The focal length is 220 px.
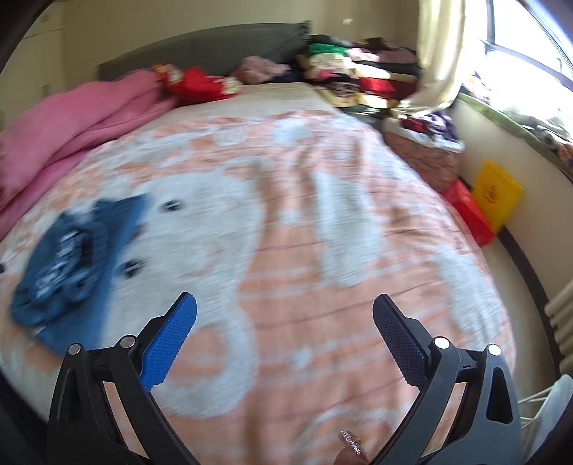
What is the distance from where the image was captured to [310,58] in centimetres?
122.9

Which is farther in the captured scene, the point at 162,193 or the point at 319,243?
the point at 162,193

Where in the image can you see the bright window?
[530, 54]

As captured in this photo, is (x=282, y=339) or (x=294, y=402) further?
(x=282, y=339)

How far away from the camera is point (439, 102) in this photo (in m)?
0.948

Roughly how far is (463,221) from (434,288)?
0.559 feet

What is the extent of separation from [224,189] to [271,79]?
1434 millimetres

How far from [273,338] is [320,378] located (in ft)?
0.156

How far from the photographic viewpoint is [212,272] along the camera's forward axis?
19.4 cm

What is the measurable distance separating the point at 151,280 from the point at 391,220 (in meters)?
0.278

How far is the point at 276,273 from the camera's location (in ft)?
0.645

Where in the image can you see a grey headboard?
[215,50]

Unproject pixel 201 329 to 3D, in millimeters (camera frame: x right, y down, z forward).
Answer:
(-67, 77, 158)

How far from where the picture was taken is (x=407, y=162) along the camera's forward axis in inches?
45.10

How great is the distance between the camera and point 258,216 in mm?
245

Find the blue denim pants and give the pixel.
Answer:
[72, 265]

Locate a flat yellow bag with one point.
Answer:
(496, 193)

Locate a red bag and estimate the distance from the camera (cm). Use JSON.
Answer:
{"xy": [469, 211], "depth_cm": 73.4}

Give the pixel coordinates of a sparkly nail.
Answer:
(353,445)

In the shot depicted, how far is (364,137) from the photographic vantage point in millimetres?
466

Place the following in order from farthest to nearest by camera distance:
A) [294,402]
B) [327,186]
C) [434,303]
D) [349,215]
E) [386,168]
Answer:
[386,168], [327,186], [349,215], [434,303], [294,402]

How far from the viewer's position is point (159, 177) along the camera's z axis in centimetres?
32.5

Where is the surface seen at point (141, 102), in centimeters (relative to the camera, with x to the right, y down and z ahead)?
(-66.1, -61.3, 71.9)
